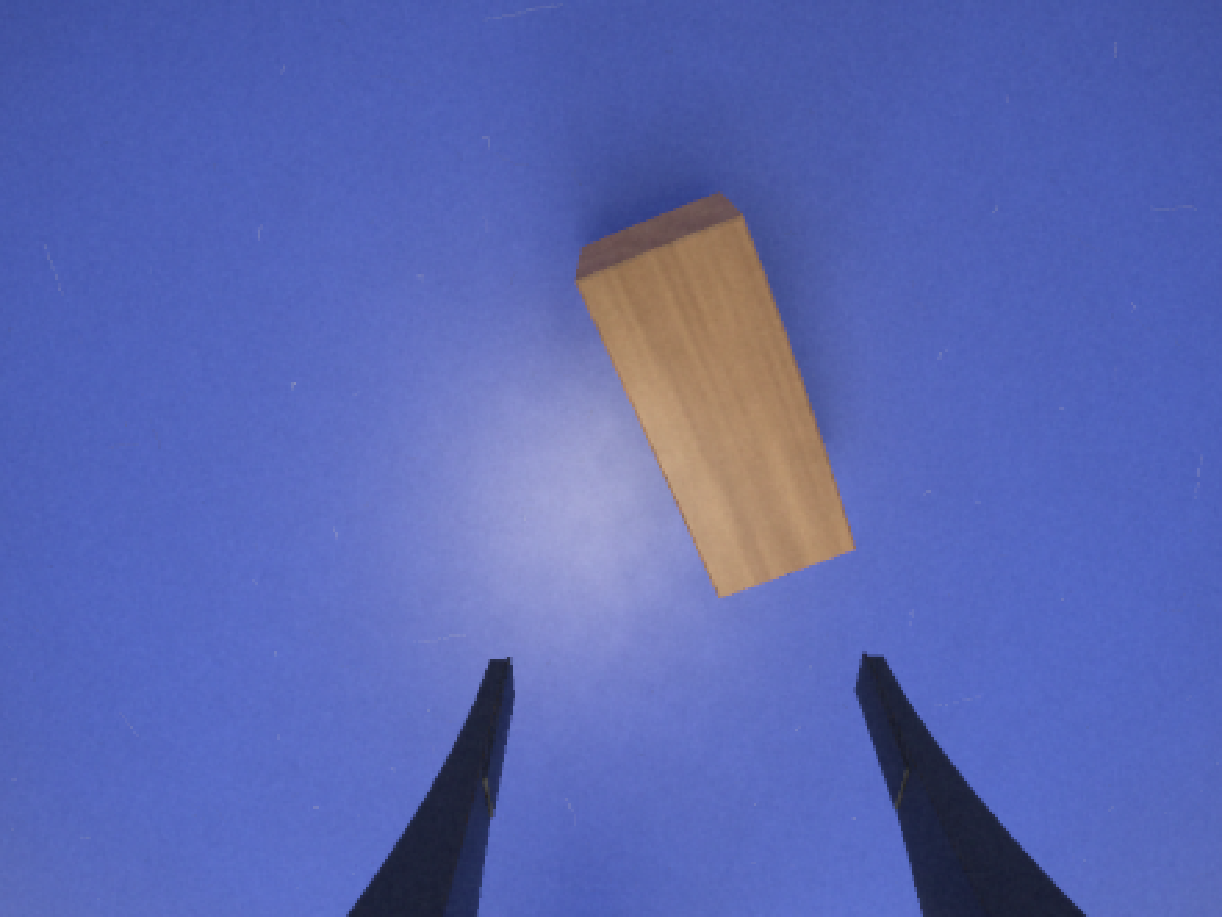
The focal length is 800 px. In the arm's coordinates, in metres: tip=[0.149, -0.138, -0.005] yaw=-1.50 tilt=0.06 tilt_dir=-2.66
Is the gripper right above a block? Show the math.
Block: at (716, 392)
Where the gripper would land: (664, 480)
Gap right in the image ≈ 0.009 m
Gap up in the image ≈ 0.038 m
Image right, in the arm's axes = (cos(yaw), sin(yaw)) = (cos(-1.50), sin(-1.50)) = (0.071, -0.997)
Image up, in the arm's axes = (-sin(yaw), cos(yaw)) = (0.997, 0.071)
Move = gap right × image right + gap up × image up = 0.009 × (0.071, -0.997) + 0.038 × (0.997, 0.071) = (0.039, -0.006) m
Goal = tip + move = (0.149, -0.138) + (0.039, -0.006) = (0.188, -0.144) m
Length of the move = √(0.039² + (-0.006)²) = 0.039 m
Lined up (within 0.02 m)? 0.039 ≥ 0.02, so no
